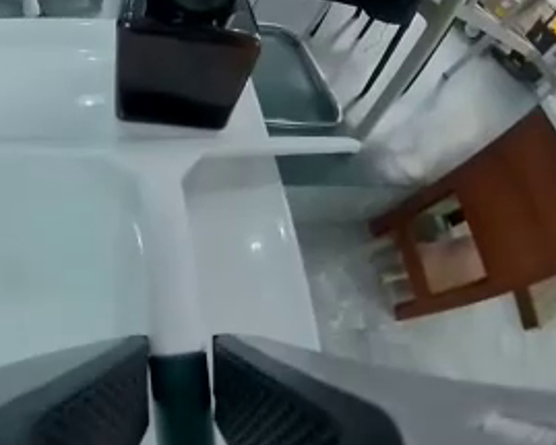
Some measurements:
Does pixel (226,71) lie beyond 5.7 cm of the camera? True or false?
True.
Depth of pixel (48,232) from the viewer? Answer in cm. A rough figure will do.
12 cm.
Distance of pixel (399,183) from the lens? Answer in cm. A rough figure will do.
105 cm.
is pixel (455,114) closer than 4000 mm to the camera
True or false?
True.
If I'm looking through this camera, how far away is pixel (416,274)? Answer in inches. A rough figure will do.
42 in.
